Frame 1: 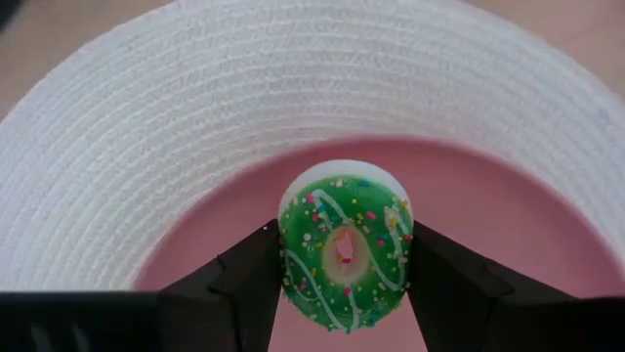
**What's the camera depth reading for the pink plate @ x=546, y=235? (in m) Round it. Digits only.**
0.12

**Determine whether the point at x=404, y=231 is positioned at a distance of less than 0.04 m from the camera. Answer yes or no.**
no

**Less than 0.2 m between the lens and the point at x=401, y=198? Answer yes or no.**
yes

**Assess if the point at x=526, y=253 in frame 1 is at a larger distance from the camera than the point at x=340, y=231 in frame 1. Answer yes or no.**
yes

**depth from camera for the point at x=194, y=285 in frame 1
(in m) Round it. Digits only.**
0.06

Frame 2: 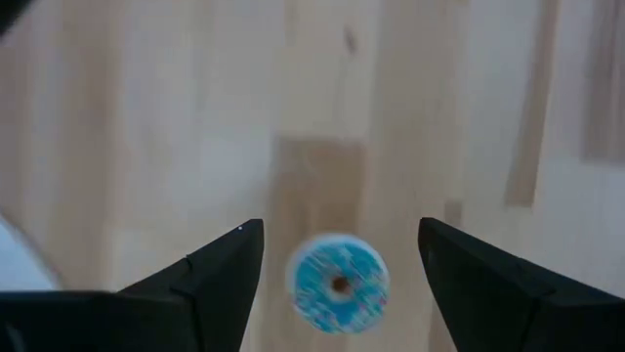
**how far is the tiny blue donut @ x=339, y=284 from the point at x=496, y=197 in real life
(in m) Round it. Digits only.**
0.09

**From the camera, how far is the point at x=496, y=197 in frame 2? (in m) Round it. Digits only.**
0.16

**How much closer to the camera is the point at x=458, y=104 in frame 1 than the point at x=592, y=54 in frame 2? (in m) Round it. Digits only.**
0.02

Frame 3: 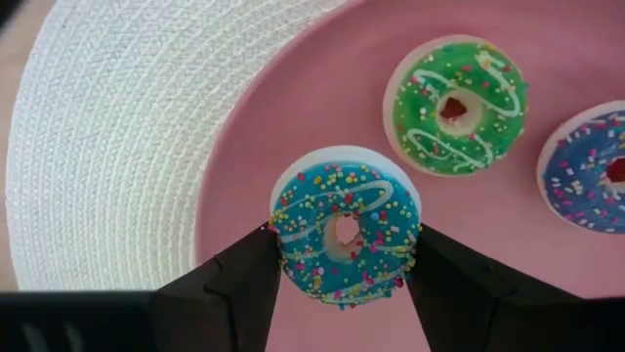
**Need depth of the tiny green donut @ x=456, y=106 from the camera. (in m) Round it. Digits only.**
0.11

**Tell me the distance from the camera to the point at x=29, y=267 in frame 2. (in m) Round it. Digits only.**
0.17

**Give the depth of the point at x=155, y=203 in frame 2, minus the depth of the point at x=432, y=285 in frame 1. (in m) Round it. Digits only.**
0.09

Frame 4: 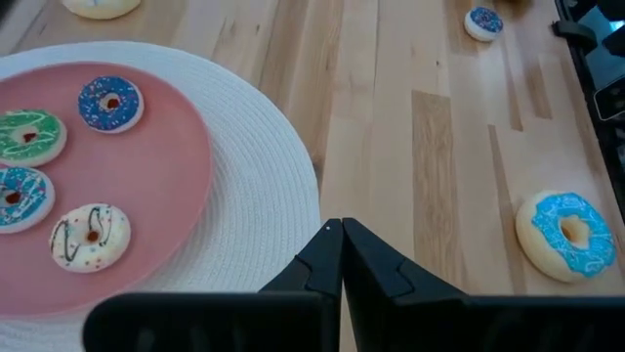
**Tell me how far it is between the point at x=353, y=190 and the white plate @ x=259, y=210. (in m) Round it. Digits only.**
0.09

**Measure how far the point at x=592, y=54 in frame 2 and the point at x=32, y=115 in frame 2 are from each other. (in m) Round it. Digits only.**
0.29

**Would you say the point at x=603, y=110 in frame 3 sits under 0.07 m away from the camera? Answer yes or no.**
no

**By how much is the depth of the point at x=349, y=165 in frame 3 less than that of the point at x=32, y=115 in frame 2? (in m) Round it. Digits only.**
0.08

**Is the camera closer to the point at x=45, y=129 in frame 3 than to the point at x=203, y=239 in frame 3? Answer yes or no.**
no

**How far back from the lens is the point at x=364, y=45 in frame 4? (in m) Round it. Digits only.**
0.37

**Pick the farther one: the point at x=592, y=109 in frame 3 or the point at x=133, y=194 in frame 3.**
point at x=133, y=194 in frame 3

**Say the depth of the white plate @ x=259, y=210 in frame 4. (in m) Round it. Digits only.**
0.26

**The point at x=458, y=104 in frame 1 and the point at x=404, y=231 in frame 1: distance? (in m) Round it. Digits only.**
0.07

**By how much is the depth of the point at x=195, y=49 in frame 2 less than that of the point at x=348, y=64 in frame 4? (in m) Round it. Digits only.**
0.19

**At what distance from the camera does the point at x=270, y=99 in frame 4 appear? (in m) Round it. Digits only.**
0.32

